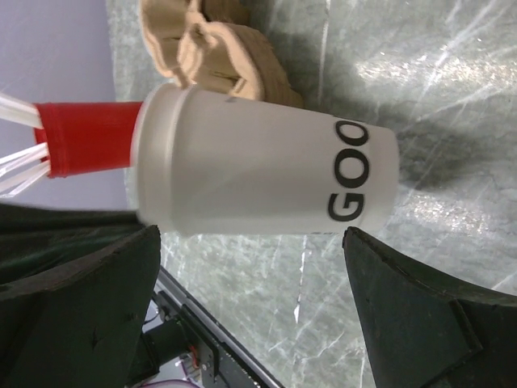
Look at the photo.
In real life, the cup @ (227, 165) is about 5.1 inches long.
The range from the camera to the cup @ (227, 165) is 5.7 inches.
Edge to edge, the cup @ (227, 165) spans 2.7 inches.
